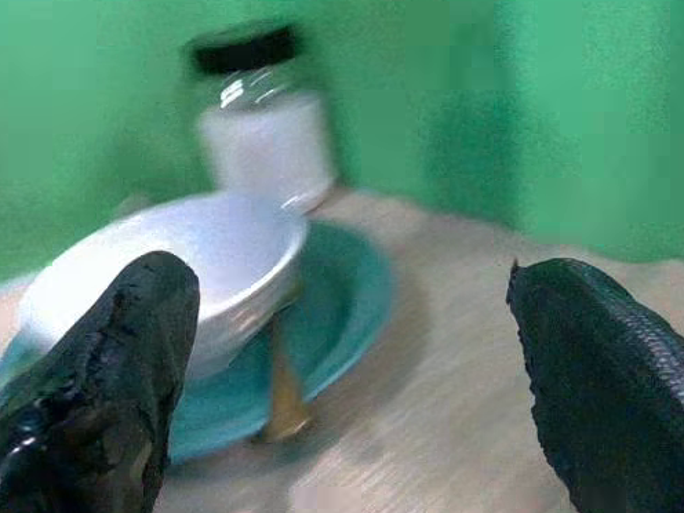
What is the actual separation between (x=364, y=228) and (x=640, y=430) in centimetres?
37.9

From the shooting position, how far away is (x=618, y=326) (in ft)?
0.248

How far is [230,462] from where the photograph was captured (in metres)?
0.265

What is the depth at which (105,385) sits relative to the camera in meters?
0.066

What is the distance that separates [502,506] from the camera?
0.222m

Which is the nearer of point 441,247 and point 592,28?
point 592,28

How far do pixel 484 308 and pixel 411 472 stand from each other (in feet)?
0.390

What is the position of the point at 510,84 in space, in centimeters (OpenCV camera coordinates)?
(10.4, -10.6, 34.6)

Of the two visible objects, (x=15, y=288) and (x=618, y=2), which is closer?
(x=618, y=2)

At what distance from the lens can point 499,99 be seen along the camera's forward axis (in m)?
0.357

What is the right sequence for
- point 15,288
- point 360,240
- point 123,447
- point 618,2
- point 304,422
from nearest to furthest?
point 123,447, point 304,422, point 618,2, point 360,240, point 15,288

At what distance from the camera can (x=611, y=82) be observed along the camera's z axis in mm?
299

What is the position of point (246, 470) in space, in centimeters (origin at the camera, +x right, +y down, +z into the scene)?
(-4.4, 9.9, 25.9)

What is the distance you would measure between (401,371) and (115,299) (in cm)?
23.3

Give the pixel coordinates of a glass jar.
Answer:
[264,120]

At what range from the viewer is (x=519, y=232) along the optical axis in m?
0.393

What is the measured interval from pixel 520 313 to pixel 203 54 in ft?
1.288

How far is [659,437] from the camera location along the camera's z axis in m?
0.065
